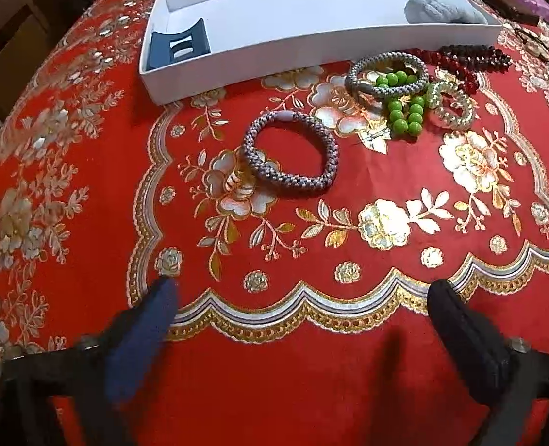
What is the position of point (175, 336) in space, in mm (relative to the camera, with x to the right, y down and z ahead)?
(-50, 57, 137)

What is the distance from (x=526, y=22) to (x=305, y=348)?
51.7 cm

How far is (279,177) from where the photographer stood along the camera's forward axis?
0.158 meters

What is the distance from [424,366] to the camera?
0.116 metres

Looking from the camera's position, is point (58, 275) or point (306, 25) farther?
point (306, 25)

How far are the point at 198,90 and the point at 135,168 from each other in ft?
0.247

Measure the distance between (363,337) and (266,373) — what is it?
0.048 meters

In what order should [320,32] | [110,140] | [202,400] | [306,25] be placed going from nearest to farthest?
[202,400] → [320,32] → [110,140] → [306,25]

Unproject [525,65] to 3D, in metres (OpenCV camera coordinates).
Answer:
(0.267, -0.165, 0.202)

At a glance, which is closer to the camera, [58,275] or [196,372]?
[196,372]

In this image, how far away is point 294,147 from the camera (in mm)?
177

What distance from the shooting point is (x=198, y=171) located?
0.583 ft

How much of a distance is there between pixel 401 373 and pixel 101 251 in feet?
0.580

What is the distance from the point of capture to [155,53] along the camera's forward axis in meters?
0.193

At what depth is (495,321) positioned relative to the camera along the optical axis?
0.387 ft

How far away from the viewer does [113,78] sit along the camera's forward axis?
24.2 cm

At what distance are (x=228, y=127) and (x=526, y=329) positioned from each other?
22.2 cm

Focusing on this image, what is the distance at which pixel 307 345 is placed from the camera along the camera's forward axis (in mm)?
129

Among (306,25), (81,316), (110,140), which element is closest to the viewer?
(81,316)

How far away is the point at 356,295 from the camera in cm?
13.6

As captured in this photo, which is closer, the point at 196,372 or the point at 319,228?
the point at 196,372

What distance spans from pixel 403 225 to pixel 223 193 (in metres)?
0.101

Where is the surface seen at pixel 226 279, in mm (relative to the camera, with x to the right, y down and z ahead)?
(-24, 28, 147)
